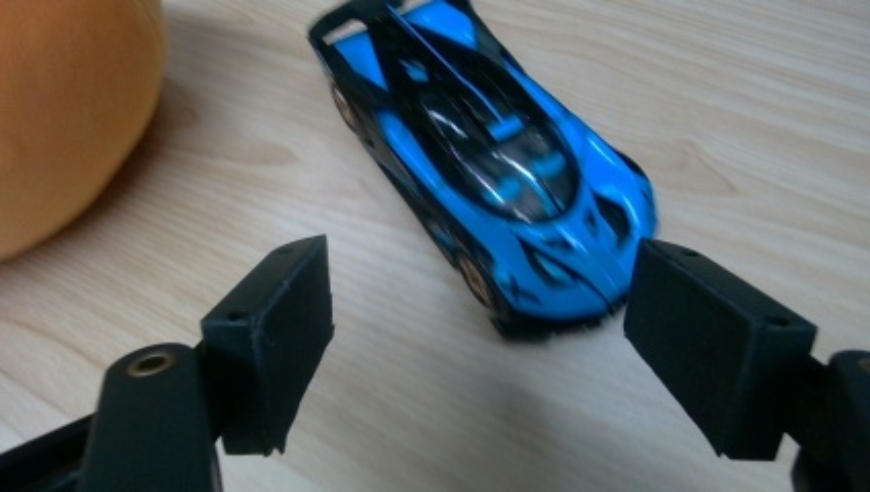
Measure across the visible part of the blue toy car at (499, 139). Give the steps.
Real size ≈ 6.4 cm
Edge pixels: (409, 206), (554, 99)
Apparent size = √((554 − 409)² + (206 − 99)²) = 180 px
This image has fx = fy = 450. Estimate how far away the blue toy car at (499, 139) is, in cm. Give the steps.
Depth = focal length × real size / apparent size = 450 × 6.4 / 180 = 16.0 cm
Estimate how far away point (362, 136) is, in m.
0.17
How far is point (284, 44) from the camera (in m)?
0.21
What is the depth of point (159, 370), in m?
0.06
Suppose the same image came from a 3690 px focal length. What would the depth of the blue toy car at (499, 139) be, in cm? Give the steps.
Depth = focal length × real size / apparent size = 3690 × 6.4 / 180 = 131.2 cm
